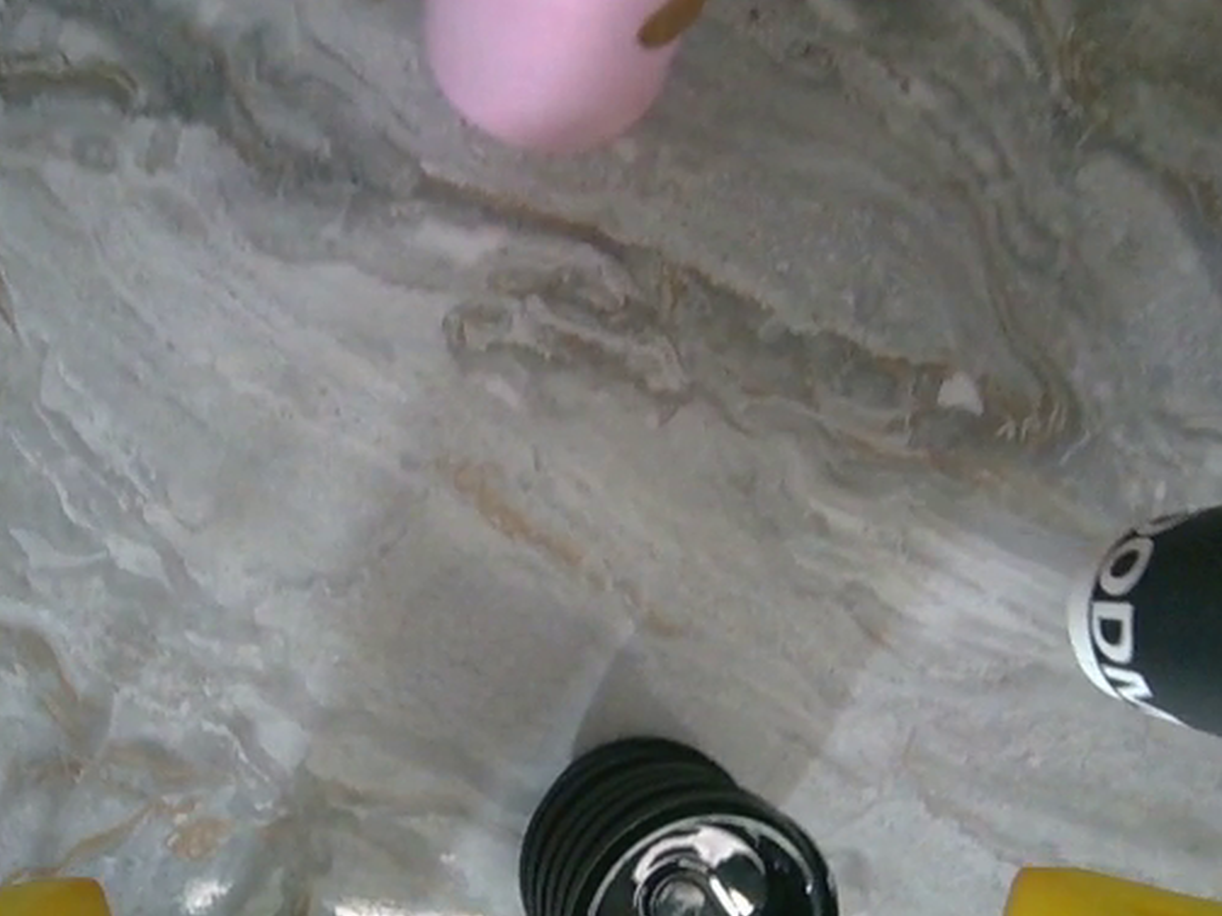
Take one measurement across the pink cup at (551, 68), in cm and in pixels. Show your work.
Real size: about 9.8 cm
Edges: (428, 68), (669, 68)
Size in the image = 669 - 428 = 241 px
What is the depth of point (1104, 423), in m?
0.425
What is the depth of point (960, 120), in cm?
42.0
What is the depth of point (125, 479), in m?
0.377
